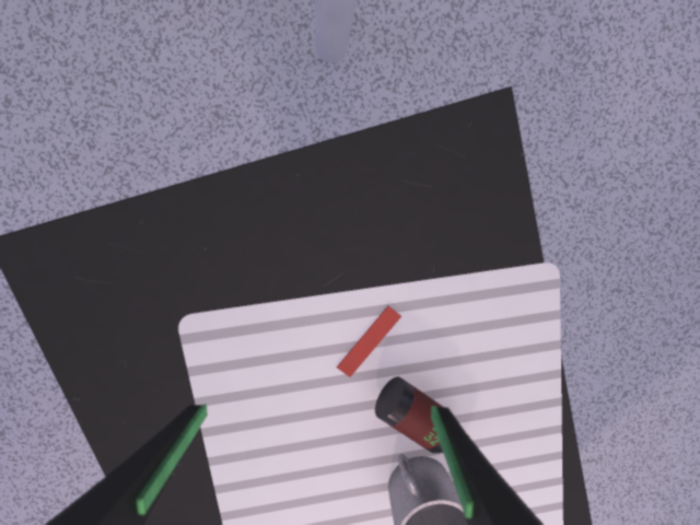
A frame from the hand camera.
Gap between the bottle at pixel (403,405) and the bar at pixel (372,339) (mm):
41
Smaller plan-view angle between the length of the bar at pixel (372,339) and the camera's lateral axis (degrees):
51
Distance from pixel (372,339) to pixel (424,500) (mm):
179
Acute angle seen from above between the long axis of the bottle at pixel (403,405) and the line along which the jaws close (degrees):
37
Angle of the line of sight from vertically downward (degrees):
11
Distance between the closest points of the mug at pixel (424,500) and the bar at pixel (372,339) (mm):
107
